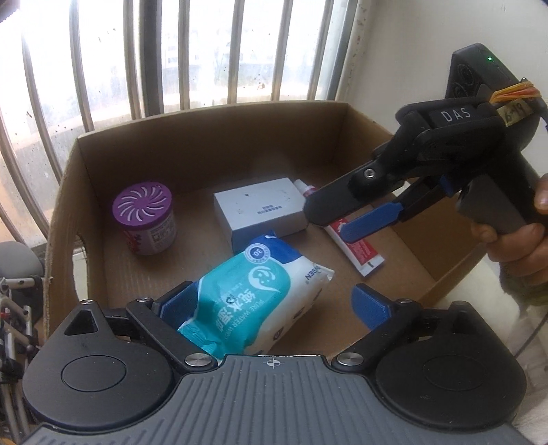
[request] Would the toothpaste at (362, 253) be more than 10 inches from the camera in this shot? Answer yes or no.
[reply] yes
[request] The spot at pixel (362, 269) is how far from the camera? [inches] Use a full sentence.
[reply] The distance from the camera to the spot at pixel (362, 269) is 11.3 inches.
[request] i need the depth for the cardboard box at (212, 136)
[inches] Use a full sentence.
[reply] The cardboard box at (212, 136) is at a depth of 11.3 inches.
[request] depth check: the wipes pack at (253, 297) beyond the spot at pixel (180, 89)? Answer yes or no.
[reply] no
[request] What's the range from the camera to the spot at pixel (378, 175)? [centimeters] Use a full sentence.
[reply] The distance from the camera to the spot at pixel (378, 175) is 12.7 centimeters.
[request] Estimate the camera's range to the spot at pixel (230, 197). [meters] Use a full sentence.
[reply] The distance between the lens and the spot at pixel (230, 197) is 0.297 meters.
